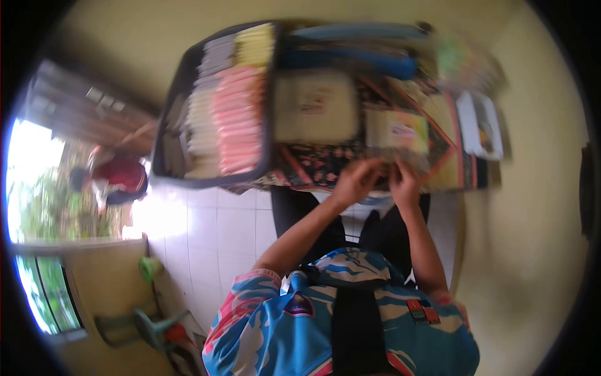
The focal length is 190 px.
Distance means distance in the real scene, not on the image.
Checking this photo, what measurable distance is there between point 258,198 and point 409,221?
3.246 feet

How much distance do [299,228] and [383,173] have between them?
0.798ft

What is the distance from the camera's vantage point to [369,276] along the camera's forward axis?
0.364 meters

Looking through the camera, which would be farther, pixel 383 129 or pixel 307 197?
pixel 307 197

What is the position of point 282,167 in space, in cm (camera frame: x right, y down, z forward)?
(-4.8, -5.7, 48.8)

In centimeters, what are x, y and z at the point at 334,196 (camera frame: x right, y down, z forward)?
(7.3, 1.6, 42.8)

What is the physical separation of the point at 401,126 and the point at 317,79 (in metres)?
0.271

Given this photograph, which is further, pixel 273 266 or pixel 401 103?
pixel 401 103

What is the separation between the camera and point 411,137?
42.0 centimetres

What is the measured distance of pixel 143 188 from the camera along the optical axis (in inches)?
49.83

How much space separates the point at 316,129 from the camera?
493mm

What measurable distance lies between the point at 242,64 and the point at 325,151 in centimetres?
32.8

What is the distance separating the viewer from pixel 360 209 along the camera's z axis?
1.115 m

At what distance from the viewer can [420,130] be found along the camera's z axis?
1.399 feet

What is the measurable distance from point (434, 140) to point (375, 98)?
0.207 m

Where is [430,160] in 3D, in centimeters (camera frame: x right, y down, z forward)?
(34.9, -8.0, 43.1)

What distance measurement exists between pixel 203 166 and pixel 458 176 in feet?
2.344

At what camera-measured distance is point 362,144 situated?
0.468 metres

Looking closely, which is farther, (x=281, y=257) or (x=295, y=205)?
(x=295, y=205)

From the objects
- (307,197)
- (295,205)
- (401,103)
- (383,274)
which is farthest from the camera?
(307,197)

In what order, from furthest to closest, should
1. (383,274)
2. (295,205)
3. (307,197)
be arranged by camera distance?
(307,197) > (295,205) > (383,274)

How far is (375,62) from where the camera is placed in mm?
437

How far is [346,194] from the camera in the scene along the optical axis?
0.399 m
